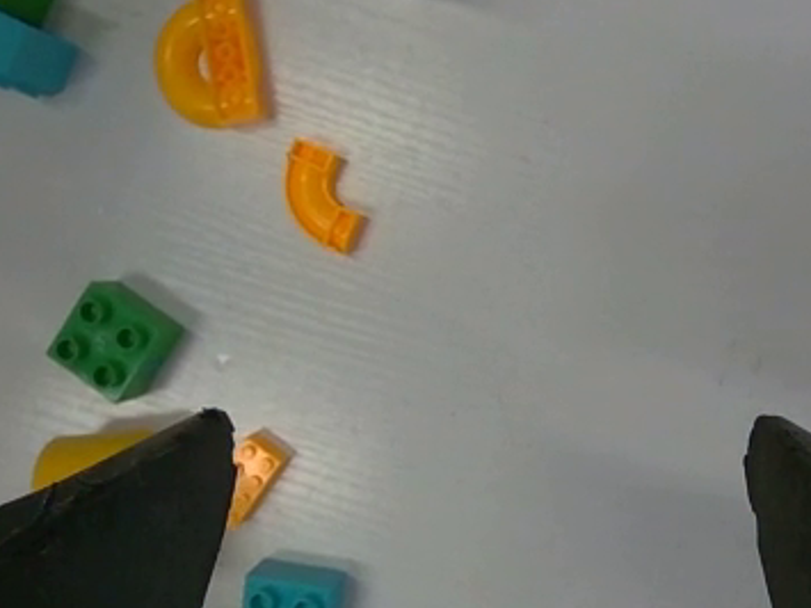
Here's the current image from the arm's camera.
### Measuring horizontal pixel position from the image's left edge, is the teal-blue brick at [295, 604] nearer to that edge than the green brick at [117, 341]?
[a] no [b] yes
a

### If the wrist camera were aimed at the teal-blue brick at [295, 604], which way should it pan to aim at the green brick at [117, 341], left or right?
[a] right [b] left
b

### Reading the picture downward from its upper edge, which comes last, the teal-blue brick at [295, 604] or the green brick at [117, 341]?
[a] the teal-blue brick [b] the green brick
a

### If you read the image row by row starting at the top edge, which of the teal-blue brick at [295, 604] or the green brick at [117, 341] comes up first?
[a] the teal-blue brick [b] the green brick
b

